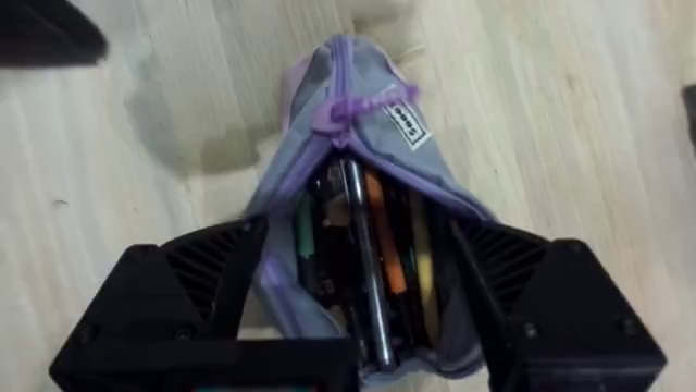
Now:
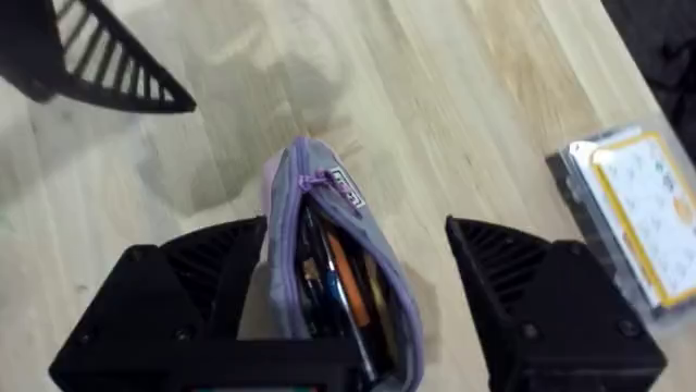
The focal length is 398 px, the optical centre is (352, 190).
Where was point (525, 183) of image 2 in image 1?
[645, 122]
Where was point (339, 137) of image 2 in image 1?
[396, 33]
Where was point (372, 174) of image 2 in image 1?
[434, 91]
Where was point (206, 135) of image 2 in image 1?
[215, 17]
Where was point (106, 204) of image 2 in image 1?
[87, 100]
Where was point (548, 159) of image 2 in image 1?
[685, 90]
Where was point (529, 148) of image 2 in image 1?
[661, 72]
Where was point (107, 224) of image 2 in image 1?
[89, 127]
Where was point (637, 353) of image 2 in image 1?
on the gripper
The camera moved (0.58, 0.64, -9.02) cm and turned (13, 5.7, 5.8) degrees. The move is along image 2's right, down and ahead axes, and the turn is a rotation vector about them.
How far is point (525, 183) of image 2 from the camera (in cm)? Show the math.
Same point in image 1: (645, 122)
Lens distortion: small
Corrected for the turn = (645, 122) rotated by (-13, -5.7, -5.8) degrees = (580, 189)
Disparity in x = 580 − 525 = 55 px
Pixels from centre = 580 − 352 = 228 px
Depth = (focal length × move right − pixels from centre × move ahead) / disparity = (398 × 0.58 − 228 × (-9.02)) / 55 = (230.84 − (-2056.56)) / 55 = 2287.4 / 55 = 41.6 cm
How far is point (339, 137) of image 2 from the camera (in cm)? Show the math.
Same point in image 1: (396, 33)
Lens distortion: small
Corrected for the turn = (396, 33) rotated by (-13, -5.7, -5.8) degrees = (344, 129)
Disparity in y = 129 − 137 = -8 px, too small to triangulate
Estimated depth ≈ 39.5 cm
